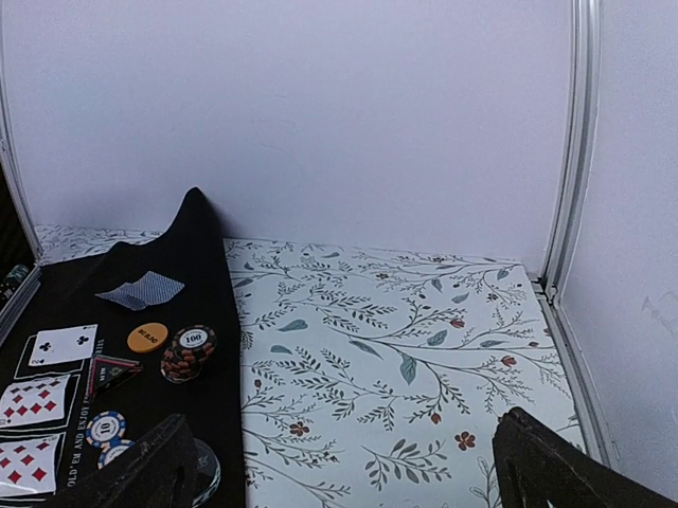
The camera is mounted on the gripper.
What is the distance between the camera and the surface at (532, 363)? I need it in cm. 29.9 cm
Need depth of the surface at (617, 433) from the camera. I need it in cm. 22.6 cm
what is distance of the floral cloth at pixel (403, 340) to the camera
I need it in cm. 34.7 cm
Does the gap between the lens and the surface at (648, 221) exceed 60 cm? no
